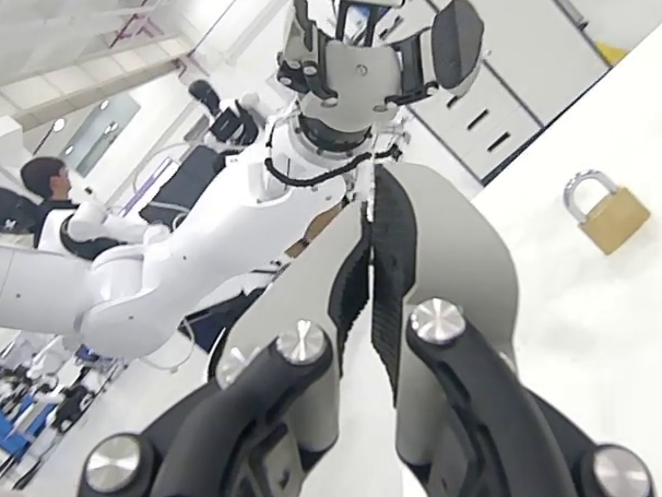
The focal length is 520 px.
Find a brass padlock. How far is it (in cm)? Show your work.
Pixel: (619, 214)
Edge pixels: (581, 228), (622, 187)
Span in pixels = √((622 - 581)² + (228 - 187)²) = 58 px
Real span ≈ 4.1 cm
Depth = focal length × real span / span in pixels = 520 × 4.1 / 58 = 36.8 cm
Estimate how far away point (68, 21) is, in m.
5.528
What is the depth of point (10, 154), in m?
5.257
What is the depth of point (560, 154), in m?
0.551
